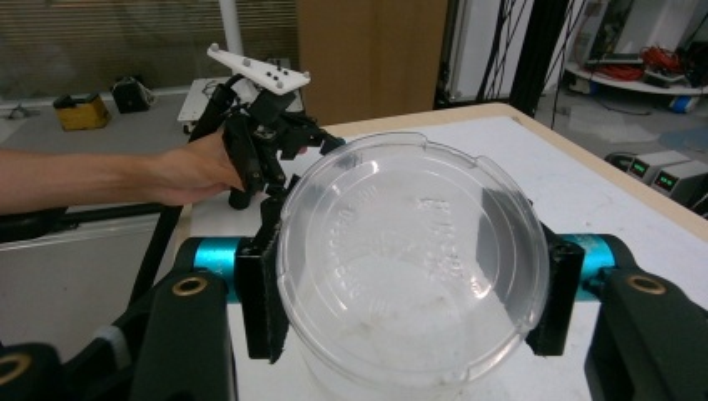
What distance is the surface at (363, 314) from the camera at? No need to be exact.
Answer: It's about 82 mm away.
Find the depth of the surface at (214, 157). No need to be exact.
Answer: About 340 mm from the camera.
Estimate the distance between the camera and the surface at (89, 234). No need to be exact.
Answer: I'd estimate 1363 mm.
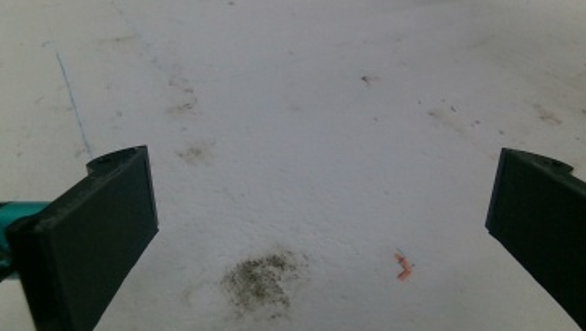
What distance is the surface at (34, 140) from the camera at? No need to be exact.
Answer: It's about 170 mm away.
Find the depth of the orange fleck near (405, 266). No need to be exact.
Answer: About 139 mm from the camera.
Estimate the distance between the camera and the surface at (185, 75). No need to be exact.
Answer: I'd estimate 224 mm.
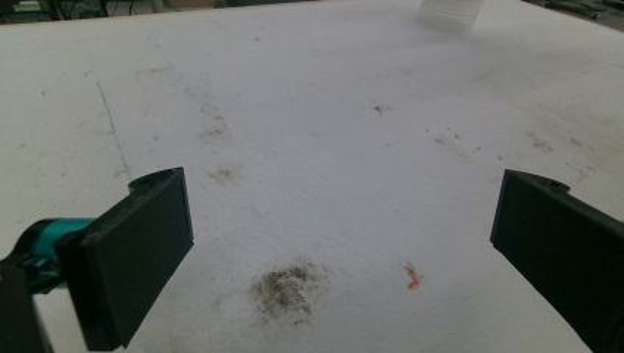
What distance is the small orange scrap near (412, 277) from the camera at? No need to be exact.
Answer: It's about 138 mm away.
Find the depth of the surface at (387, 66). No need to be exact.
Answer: About 302 mm from the camera.
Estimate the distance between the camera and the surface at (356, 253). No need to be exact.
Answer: I'd estimate 145 mm.
